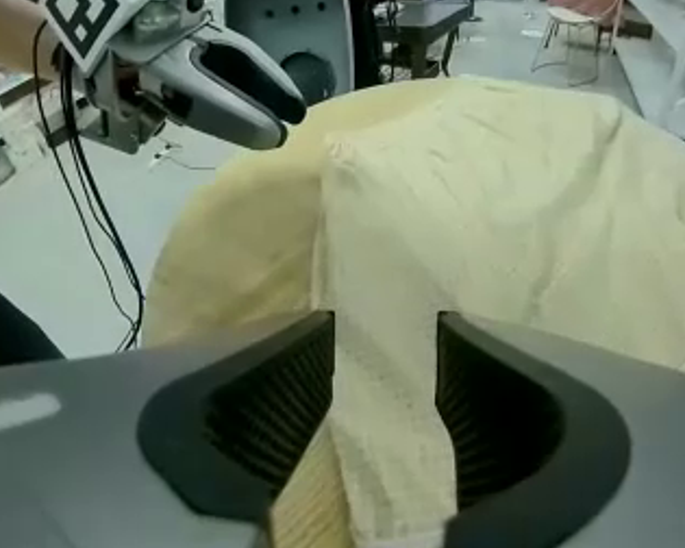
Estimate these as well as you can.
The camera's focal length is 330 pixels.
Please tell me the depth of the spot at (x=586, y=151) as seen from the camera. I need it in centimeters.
The spot at (x=586, y=151) sits 26 centimetres from the camera.
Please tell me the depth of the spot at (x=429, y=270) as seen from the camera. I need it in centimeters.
The spot at (x=429, y=270) sits 23 centimetres from the camera.
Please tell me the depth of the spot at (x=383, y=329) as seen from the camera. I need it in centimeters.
The spot at (x=383, y=329) sits 21 centimetres from the camera.
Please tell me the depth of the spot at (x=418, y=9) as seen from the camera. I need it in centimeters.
The spot at (x=418, y=9) sits 109 centimetres from the camera.
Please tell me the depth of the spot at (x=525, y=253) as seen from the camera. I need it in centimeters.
The spot at (x=525, y=253) sits 22 centimetres from the camera.
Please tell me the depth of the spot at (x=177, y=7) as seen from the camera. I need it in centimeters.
The spot at (x=177, y=7) sits 17 centimetres from the camera.
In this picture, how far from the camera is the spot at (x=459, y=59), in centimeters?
Judging by eye, the spot at (x=459, y=59) is 220 centimetres from the camera.
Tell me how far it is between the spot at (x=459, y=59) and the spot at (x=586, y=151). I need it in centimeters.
Straight-line distance, the spot at (x=459, y=59) to the spot at (x=586, y=151): 264 centimetres.
